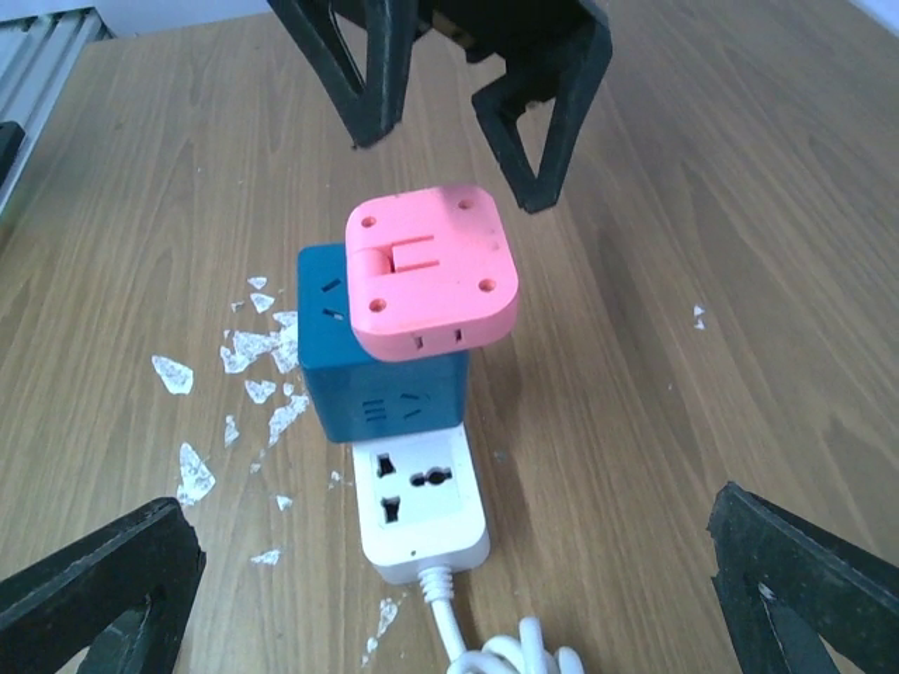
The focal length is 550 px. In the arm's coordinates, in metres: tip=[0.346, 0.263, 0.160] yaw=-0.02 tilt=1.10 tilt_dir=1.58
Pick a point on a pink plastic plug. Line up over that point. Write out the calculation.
Pink plastic plug: pixel (431, 277)
Where the gripper would land: (477, 647)
Error right in the image: about -0.009 m
Error up in the image: about 0.094 m
Image right, in the arm's axes = (cos(yaw), sin(yaw)) = (cos(-0.02), sin(-0.02)) = (1.000, -0.020)
Image up, in the arm's axes = (-sin(yaw), cos(yaw)) = (0.020, 1.000)
Move = error right * image right + error up * image up = -0.009 * (1.000, -0.020) + 0.094 * (0.020, 1.000) = (-0.007, 0.094) m
New position = tip + move = (0.346, 0.263) + (-0.007, 0.094) = (0.339, 0.357) m
Length of the move = sqrt((-0.007)^2 + 0.094^2) = 0.094 m
Already lined up (within 0.02 m)? 0.094 >= 0.02, so no
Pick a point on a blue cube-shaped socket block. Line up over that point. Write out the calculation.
Blue cube-shaped socket block: pixel (367, 399)
Where the gripper would land: (477, 647)
Error right in the image: about -0.036 m
Error up in the image: about 0.073 m
Image right, in the arm's axes = (cos(yaw), sin(yaw)) = (cos(-0.02), sin(-0.02)) = (1.000, -0.020)
Image up, in the arm's axes = (-sin(yaw), cos(yaw)) = (0.020, 1.000)
Move = error right * image right + error up * image up = -0.036 * (1.000, -0.020) + 0.073 * (0.020, 1.000) = (-0.035, 0.074) m
New position = tip + move = (0.346, 0.263) + (-0.035, 0.074) = (0.311, 0.337) m
Length of the move = sqrt((-0.035)^2 + 0.074^2) = 0.082 m
Already lined up (within 0.02 m)? 0.082 >= 0.02, so no
